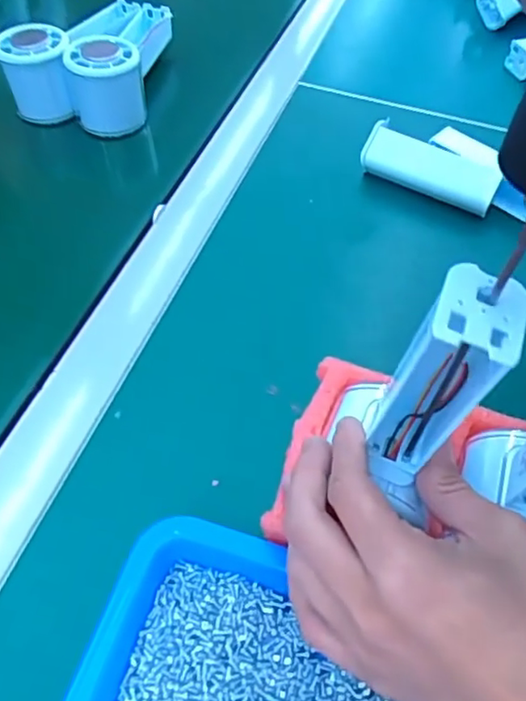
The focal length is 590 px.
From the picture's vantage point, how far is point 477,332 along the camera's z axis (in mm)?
168

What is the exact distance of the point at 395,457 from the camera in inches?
9.61

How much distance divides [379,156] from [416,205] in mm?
48

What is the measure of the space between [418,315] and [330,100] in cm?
21.7

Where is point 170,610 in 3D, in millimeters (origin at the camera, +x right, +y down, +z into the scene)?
(-41, 114, 264)

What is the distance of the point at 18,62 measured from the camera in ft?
1.495

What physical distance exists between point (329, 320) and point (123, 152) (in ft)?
0.795

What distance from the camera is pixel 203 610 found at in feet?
0.866

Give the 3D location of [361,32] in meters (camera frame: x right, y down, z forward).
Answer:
(0.107, -0.345, 0.627)

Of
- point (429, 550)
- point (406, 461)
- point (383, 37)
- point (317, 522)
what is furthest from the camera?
point (383, 37)

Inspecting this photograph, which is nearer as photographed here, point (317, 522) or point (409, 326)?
point (317, 522)

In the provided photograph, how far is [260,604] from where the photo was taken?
0.268 meters

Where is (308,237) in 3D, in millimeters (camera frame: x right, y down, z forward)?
(35, -88, 450)

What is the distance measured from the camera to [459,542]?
21.0cm

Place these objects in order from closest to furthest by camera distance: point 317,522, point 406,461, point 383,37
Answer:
point 317,522, point 406,461, point 383,37

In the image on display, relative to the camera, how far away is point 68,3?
876 mm

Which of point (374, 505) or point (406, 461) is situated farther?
point (406, 461)

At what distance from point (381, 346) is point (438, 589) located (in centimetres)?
29.8

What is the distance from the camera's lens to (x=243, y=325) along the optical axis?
1.521 ft

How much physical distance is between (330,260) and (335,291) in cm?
2.5

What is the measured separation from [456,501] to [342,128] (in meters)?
0.378

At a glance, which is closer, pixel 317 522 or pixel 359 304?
pixel 317 522

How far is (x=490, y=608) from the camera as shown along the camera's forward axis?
7.17 inches
